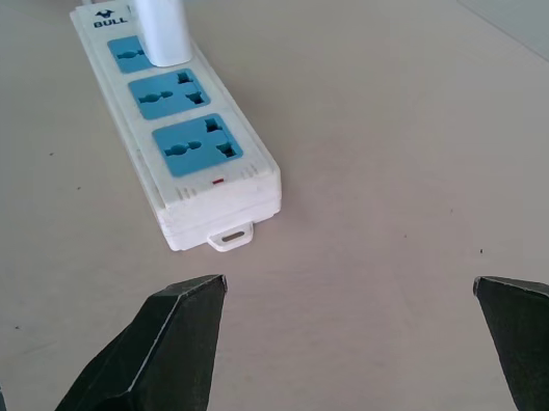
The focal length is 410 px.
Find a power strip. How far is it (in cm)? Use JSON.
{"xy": [183, 134], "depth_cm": 19.2}
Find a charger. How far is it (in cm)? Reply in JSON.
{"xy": [159, 28], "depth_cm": 20.5}
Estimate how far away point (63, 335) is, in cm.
17.3
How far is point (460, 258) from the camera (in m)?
0.212
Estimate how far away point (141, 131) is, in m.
0.191
